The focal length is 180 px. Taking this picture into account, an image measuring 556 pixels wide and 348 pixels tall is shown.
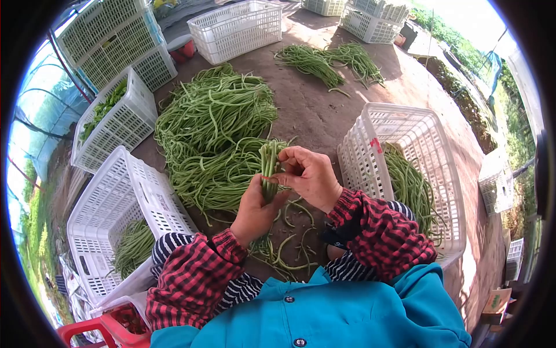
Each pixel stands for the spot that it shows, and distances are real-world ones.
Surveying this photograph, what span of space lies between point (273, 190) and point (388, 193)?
0.336m

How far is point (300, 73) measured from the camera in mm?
951

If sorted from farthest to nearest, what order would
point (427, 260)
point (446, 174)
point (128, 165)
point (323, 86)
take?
point (323, 86)
point (446, 174)
point (128, 165)
point (427, 260)

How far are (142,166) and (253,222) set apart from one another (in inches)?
22.48

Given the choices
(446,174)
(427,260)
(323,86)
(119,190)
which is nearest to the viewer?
(427,260)

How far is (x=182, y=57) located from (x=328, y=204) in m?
1.582

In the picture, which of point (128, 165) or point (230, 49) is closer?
point (128, 165)

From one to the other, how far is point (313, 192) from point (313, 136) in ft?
2.001

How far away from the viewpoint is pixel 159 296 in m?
0.186

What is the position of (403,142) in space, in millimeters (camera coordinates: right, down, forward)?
(657, -170, 754)

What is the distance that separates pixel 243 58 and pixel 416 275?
1380 mm

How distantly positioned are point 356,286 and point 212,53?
1.305m

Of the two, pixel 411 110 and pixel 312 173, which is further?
pixel 411 110

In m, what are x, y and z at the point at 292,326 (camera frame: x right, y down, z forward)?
(0.018, 0.189, 0.163)

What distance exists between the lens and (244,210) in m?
0.268

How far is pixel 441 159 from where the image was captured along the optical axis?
0.499 meters

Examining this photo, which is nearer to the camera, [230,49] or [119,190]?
[119,190]

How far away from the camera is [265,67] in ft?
3.162

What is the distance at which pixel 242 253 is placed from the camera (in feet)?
0.829

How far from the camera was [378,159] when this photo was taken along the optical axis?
452mm

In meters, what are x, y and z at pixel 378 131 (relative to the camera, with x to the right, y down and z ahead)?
(0.426, -0.187, 0.655)

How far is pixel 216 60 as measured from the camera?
3.125 ft

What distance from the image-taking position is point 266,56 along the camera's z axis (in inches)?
39.69
